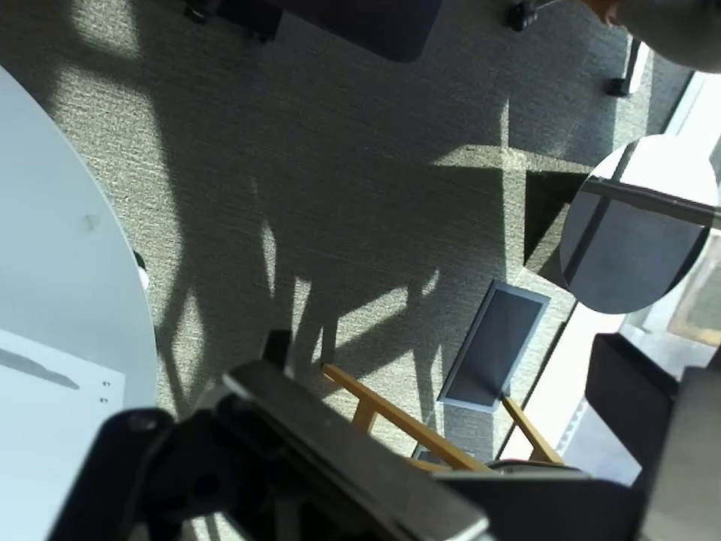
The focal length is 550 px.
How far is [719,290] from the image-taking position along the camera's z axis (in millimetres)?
1958

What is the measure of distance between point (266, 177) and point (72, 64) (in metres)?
0.511

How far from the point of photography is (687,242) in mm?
1641

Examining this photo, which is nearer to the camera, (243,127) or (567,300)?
(243,127)

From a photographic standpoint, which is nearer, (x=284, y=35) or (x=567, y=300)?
(x=284, y=35)

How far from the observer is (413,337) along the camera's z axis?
1799 mm

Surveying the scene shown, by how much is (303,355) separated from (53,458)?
1236mm

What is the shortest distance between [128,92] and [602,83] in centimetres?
135.0

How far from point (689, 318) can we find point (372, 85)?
1.453m

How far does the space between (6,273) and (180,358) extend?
3.257 feet

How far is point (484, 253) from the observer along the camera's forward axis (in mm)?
1776

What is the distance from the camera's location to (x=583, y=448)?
2243 mm

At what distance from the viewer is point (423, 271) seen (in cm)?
172.1

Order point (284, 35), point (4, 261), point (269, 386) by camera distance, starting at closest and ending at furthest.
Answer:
point (269, 386)
point (4, 261)
point (284, 35)

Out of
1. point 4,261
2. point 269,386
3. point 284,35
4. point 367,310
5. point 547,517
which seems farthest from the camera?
point 367,310

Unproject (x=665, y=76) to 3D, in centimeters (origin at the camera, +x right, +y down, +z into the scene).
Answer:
(94.9, -60.5, 176.5)

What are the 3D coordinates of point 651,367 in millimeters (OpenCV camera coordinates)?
(71, 24, 139)

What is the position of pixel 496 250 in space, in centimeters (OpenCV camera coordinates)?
(43.3, -6.4, 178.7)

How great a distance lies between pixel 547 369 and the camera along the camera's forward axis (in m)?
2.092

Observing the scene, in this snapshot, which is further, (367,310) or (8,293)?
(367,310)

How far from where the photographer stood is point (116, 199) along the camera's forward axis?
134.1cm

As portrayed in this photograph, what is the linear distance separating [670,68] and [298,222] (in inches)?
49.61

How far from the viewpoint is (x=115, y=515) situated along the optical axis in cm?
7.7
